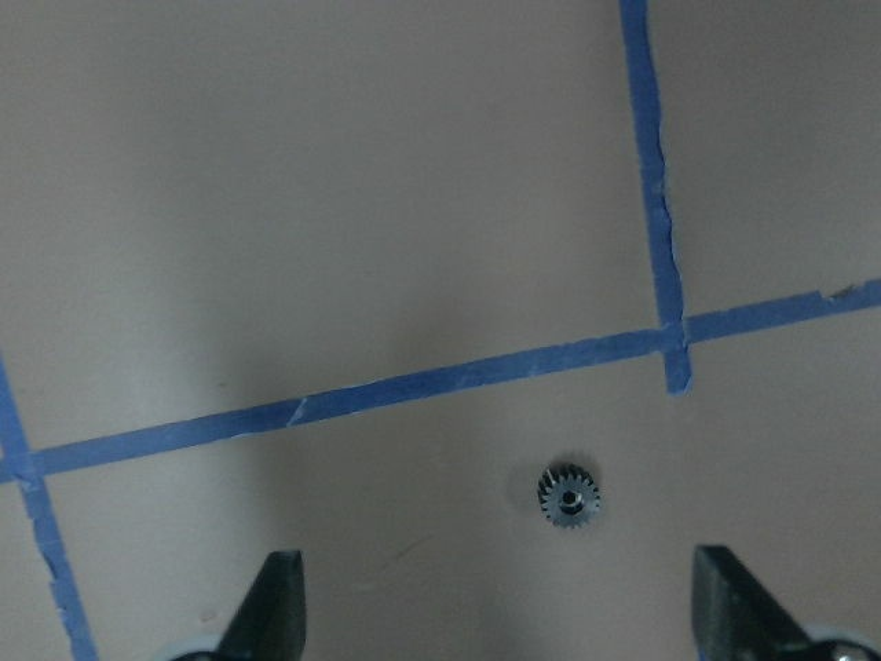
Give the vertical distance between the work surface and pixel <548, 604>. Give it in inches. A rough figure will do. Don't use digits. Zero inches
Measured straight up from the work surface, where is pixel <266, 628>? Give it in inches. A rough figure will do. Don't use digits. Five inches
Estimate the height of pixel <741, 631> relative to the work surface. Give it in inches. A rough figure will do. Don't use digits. Five inches
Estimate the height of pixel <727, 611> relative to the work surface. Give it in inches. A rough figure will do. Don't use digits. Five inches
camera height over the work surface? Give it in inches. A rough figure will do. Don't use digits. Nine inches
